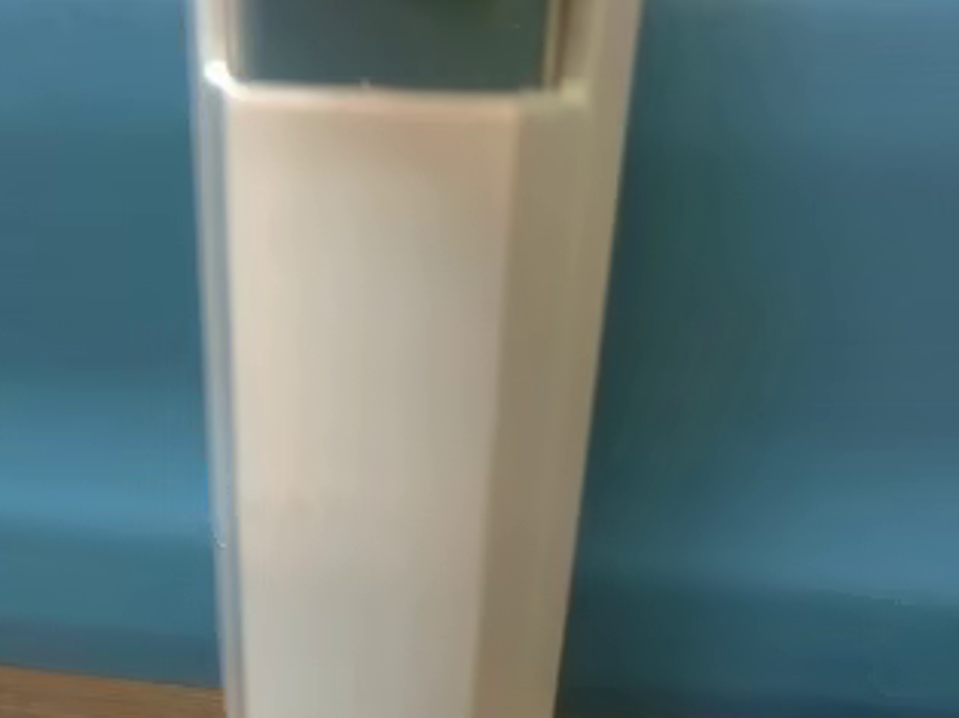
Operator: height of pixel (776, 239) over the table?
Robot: 10.2 inches
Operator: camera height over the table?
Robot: 11.7 inches
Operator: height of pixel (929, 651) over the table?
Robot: 8.9 inches
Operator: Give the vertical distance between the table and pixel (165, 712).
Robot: 0.0 inches
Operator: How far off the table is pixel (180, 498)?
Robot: 9.2 inches
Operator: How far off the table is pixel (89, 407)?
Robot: 9.5 inches
